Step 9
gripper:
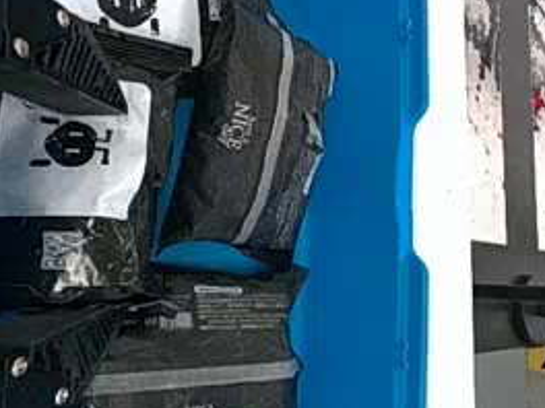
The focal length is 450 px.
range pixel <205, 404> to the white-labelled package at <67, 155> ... 12.2 cm
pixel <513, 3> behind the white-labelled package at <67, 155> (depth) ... 211.6 cm
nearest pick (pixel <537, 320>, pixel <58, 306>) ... pixel <58, 306>
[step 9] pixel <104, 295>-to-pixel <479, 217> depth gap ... 170.7 cm
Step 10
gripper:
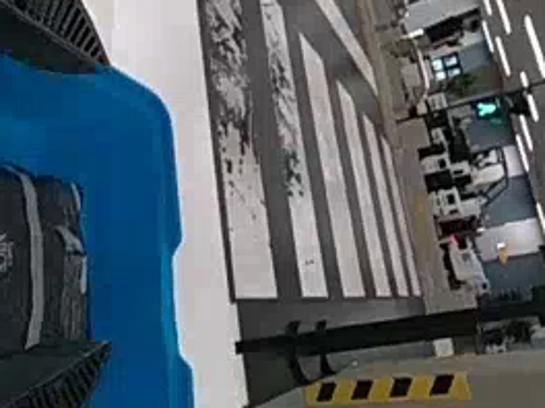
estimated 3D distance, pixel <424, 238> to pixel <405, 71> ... 263.5 cm
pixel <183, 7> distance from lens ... 57.1 cm
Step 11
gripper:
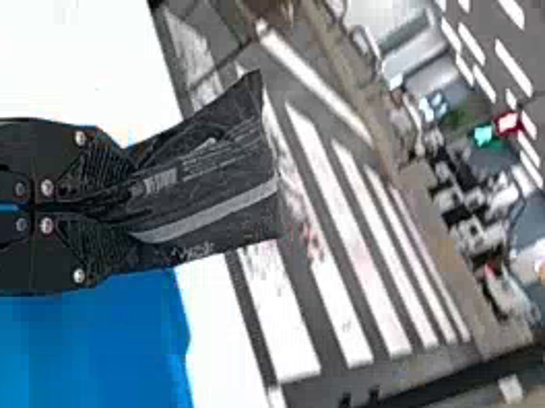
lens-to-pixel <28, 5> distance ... 44.6 cm
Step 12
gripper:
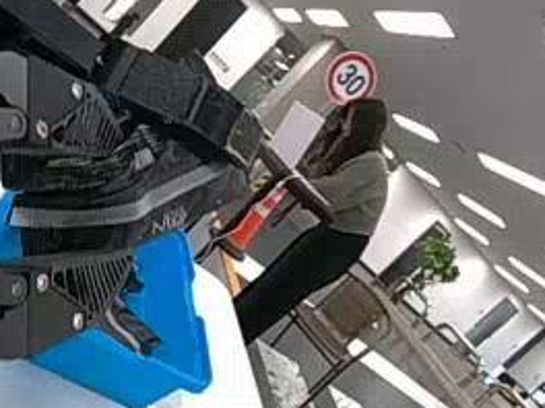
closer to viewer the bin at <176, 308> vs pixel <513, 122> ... the bin at <176, 308>
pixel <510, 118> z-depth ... 400.3 cm
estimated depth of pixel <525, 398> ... 607.4 cm
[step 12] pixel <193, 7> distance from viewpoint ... 661.9 cm
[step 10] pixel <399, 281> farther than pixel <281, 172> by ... 213.8 cm
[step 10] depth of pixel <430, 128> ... 679.0 cm
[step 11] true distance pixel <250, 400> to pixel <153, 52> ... 46.5 cm
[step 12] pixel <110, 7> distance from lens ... 641.4 cm
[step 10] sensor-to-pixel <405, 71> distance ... 692.0 cm
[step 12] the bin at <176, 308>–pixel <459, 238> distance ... 681.2 cm
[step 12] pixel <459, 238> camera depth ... 667.6 cm
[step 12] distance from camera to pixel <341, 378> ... 347.4 cm
